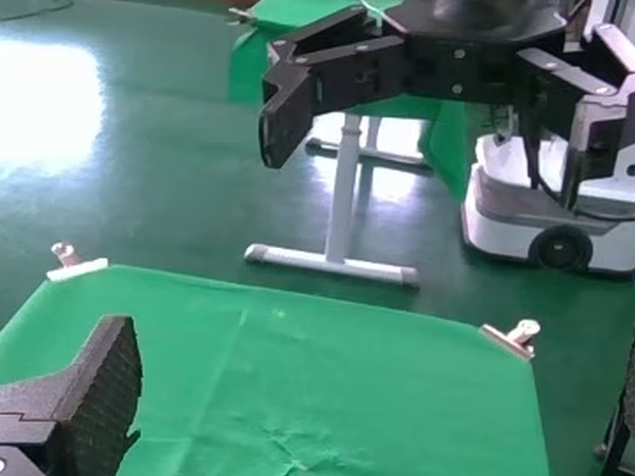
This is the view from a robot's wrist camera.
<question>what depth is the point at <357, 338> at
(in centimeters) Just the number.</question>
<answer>87.9</answer>
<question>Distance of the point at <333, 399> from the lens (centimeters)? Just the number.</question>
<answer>78.2</answer>
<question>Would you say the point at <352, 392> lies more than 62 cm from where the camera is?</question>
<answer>yep</answer>
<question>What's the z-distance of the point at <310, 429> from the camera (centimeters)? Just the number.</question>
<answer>74.2</answer>
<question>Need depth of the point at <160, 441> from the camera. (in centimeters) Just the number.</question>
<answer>72.0</answer>
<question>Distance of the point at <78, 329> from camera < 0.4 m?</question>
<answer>nope</answer>
